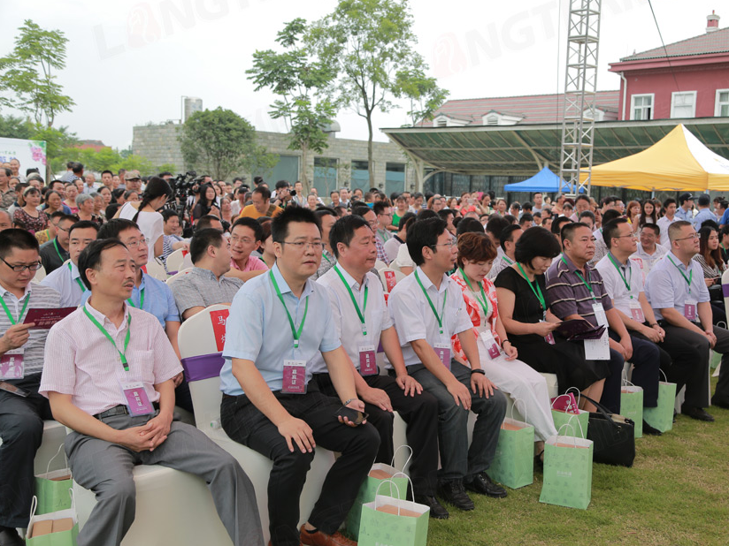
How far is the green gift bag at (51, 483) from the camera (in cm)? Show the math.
Edge pixels: (62, 443), (63, 509)
Real size ~ 26.1 cm
Apparent size = sqrt((63 - 62)**2 + (509 - 443)**2) = 66 px
Focal length ~ 660 px
Depth = focal length * real size / apparent size = 660 * 26.1 / 66 = 261.0 cm
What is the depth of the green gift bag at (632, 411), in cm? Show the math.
Edge pixels: (637, 386), (635, 438)
Real size ~ 33.4 cm
Apparent size = sqrt((637 - 635)**2 + (438 - 386)**2) = 52 px
Depth = focal length * real size / apparent size = 660 * 33.4 / 52 = 423.9 cm
